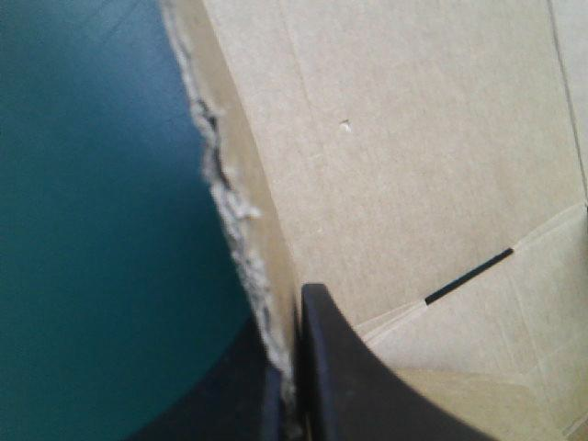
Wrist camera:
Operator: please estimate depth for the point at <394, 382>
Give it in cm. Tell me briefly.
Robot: Seen from the camera, the point at <394, 382> lies at a depth of 7.3 centimetres.
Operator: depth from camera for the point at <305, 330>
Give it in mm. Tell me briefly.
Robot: The point at <305, 330> sits 97 millimetres from the camera.
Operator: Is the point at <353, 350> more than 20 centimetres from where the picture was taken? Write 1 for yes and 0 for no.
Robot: 0
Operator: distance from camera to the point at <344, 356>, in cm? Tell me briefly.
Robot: The point at <344, 356> has a depth from the camera of 8.1 centimetres.
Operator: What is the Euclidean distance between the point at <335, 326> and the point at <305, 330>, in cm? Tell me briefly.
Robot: The straight-line distance between the point at <335, 326> and the point at <305, 330> is 0.8 centimetres.
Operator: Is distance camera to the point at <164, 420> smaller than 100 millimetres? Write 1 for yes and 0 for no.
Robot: 1
